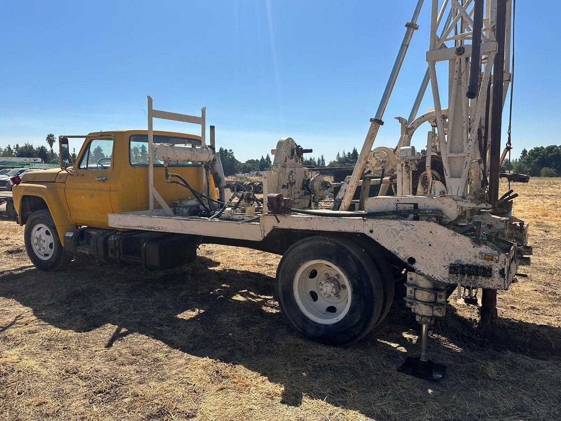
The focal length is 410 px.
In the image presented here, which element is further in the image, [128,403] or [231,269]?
[231,269]

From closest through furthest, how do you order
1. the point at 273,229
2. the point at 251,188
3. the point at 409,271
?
the point at 409,271 < the point at 273,229 < the point at 251,188

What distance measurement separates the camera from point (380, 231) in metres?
3.73

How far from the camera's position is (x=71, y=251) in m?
6.51

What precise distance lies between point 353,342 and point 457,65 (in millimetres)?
3348

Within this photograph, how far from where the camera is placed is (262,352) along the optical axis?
400cm

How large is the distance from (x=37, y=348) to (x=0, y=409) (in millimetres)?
1044

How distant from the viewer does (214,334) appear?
4.45 m

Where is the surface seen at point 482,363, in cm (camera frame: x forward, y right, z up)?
(368, 180, -136)

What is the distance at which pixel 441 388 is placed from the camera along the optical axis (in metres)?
3.31

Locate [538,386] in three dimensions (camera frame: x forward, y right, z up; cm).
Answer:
(331, 206, -141)

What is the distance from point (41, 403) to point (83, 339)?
46.6 inches

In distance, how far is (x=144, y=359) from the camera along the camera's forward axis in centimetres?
386

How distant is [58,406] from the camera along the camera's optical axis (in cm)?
308

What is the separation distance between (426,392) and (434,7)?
4254 mm

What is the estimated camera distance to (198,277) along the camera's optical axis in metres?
6.76

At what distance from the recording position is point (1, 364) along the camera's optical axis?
12.2 feet

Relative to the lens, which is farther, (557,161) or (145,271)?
(557,161)

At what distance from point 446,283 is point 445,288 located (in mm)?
152

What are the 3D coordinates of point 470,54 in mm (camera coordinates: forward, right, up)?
(4607, 2103, 1733)

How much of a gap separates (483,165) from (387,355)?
2672mm

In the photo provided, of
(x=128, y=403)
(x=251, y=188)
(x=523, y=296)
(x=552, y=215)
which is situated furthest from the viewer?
(x=552, y=215)

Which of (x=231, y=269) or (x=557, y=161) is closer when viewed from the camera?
(x=231, y=269)
